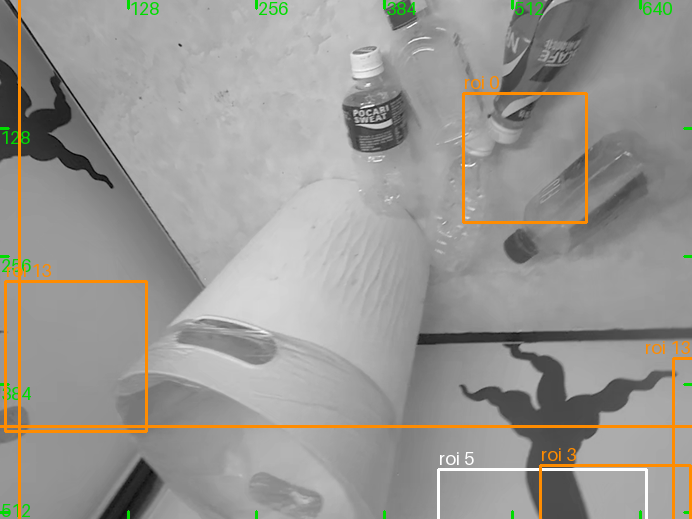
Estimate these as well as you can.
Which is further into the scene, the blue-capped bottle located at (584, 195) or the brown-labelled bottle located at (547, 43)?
the blue-capped bottle
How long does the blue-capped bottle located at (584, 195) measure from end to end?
15.3 cm
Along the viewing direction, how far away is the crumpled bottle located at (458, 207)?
50.5 cm
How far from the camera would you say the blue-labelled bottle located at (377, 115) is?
41.5 cm
